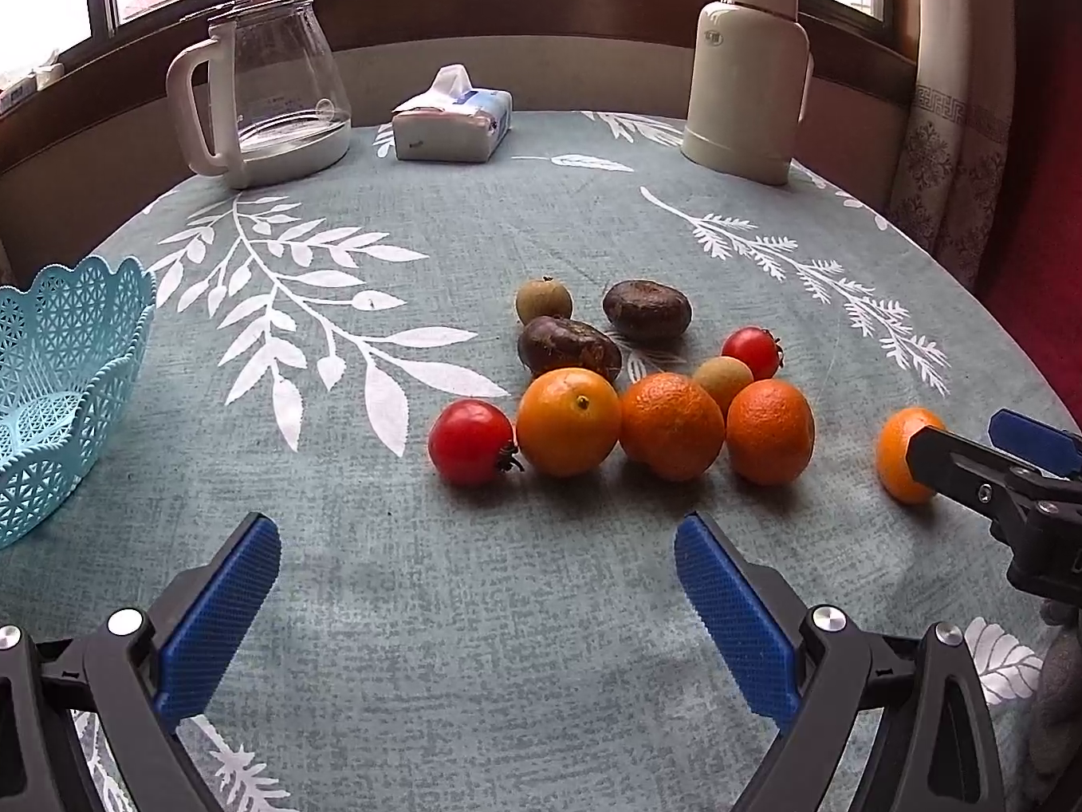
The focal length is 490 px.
- open gripper how much for the red tomato at (472, 438)? (Unit: inches) Roughly is fine.
- It measures about 1 inch.
- Depth estimate for the red tomato at (472, 438), please. (Unit: inches) Roughly is fine.
- 6 inches or so.
